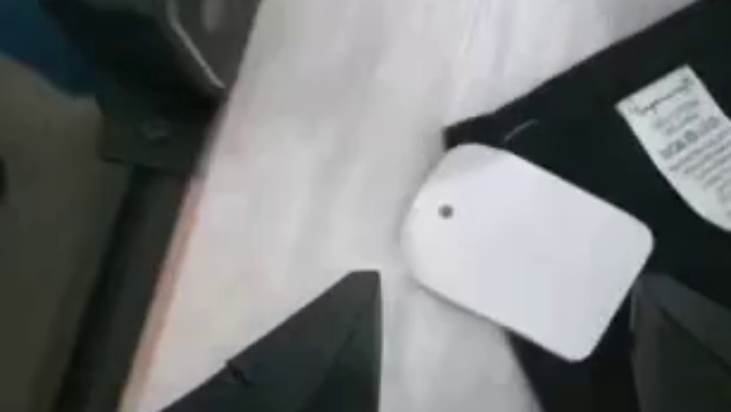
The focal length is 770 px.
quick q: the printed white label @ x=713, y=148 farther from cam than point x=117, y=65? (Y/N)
Y
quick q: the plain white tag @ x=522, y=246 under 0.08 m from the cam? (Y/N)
N
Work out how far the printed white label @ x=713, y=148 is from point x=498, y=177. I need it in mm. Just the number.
57
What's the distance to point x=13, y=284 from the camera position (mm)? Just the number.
773
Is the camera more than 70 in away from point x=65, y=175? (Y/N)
N
